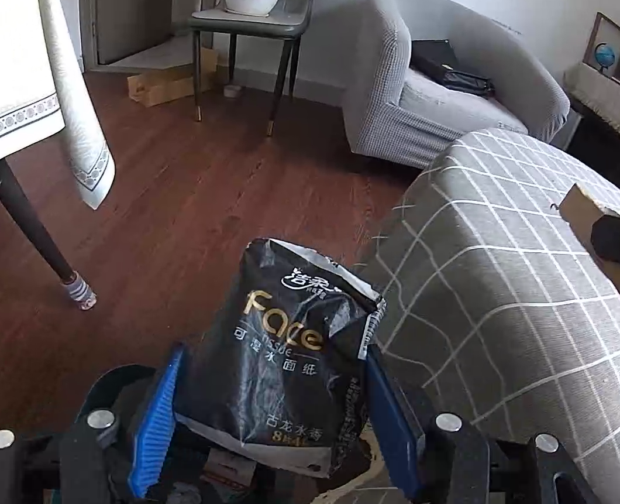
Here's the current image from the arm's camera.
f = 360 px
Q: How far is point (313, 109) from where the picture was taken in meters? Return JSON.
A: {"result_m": 1.554}
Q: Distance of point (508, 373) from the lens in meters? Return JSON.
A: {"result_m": 0.140}
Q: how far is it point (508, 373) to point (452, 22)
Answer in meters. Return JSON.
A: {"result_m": 1.534}
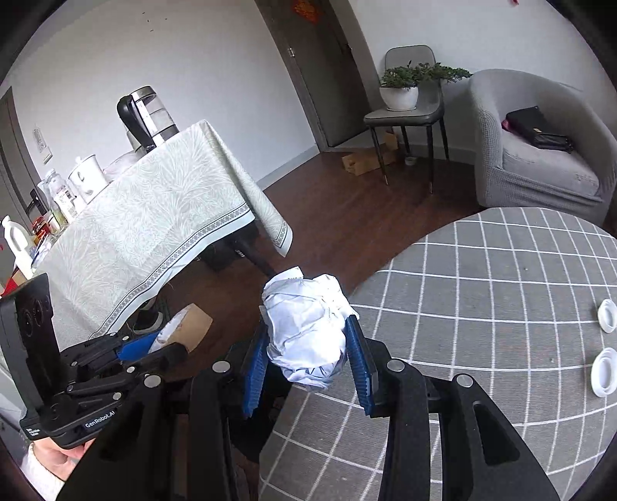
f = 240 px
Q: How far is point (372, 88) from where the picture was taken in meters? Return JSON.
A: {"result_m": 2.089}
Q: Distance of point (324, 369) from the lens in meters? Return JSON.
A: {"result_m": 0.093}
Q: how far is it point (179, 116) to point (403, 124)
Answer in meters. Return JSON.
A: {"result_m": 1.489}
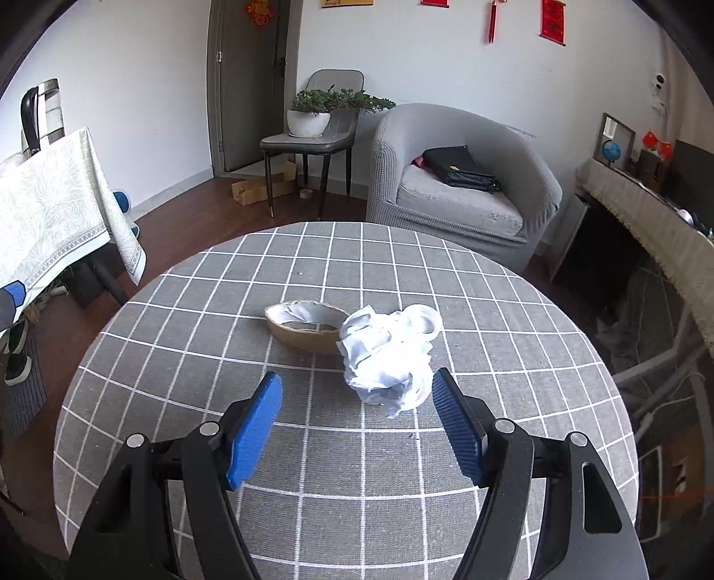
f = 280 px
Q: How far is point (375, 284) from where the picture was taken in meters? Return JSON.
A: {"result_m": 0.242}
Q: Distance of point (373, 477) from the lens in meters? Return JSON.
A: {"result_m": 0.126}
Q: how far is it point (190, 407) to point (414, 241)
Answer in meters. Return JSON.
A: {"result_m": 0.273}
